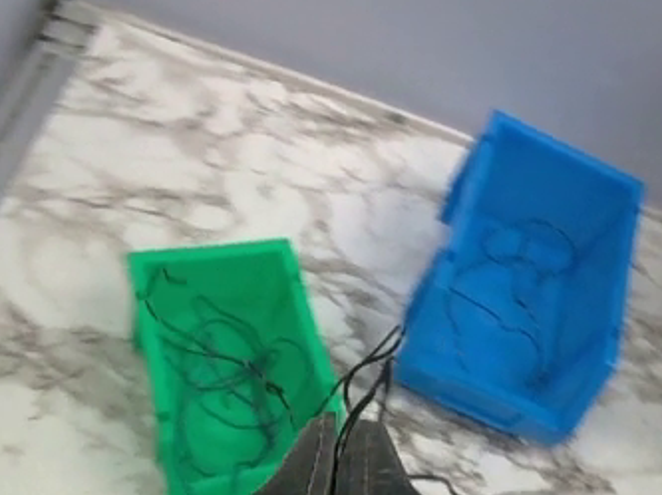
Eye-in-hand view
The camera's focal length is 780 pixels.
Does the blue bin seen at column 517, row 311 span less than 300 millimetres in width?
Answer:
Yes
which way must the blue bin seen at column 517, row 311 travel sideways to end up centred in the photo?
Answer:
Left
